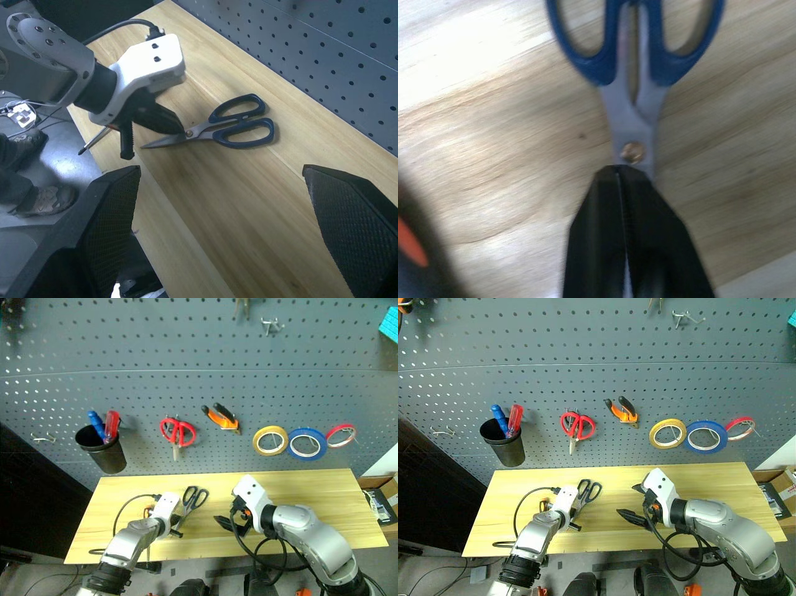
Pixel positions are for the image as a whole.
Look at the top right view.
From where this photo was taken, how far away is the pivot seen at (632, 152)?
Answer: About 110 mm
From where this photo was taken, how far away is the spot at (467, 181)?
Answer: About 116 mm
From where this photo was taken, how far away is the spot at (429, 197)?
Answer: About 117 mm
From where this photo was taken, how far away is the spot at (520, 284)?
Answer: About 117 mm
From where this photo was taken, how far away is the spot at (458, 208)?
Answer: About 117 mm
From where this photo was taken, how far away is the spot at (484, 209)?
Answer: About 117 mm
